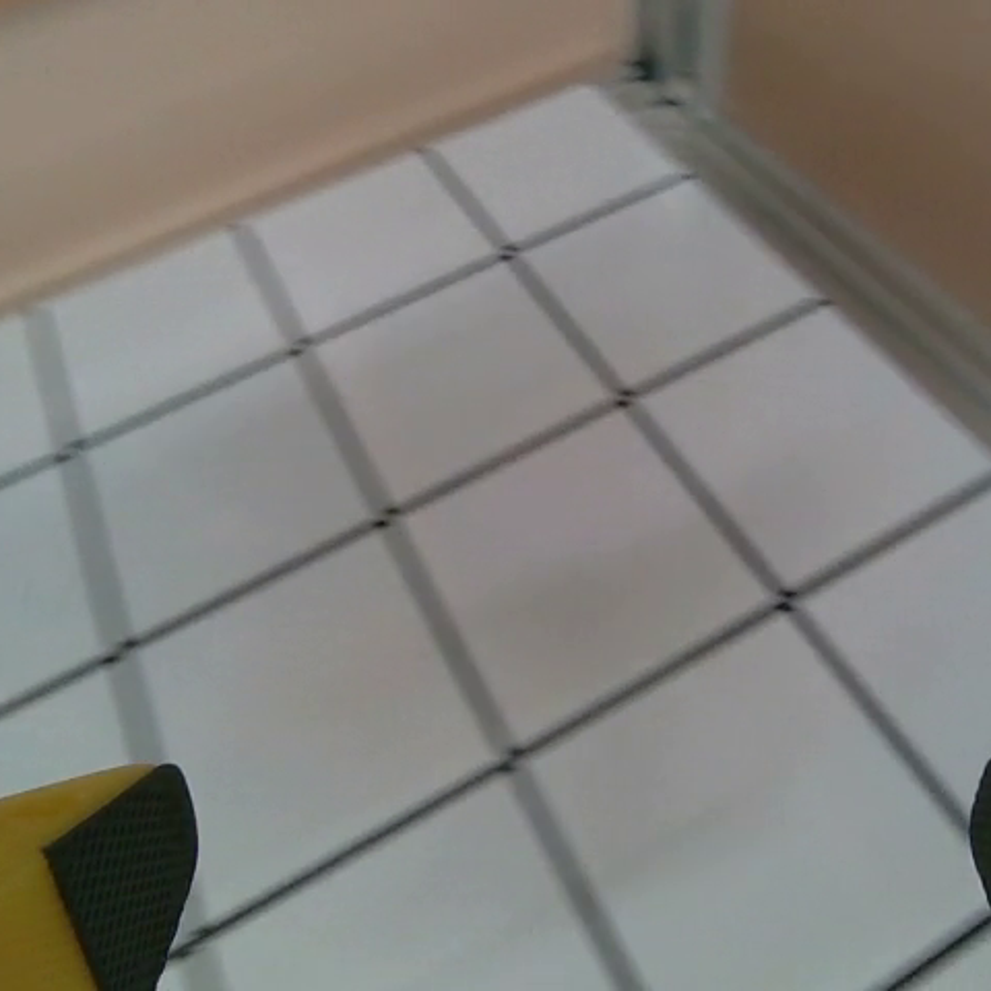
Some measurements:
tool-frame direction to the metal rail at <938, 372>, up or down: down
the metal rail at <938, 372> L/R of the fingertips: right
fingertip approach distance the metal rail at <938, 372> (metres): 0.231
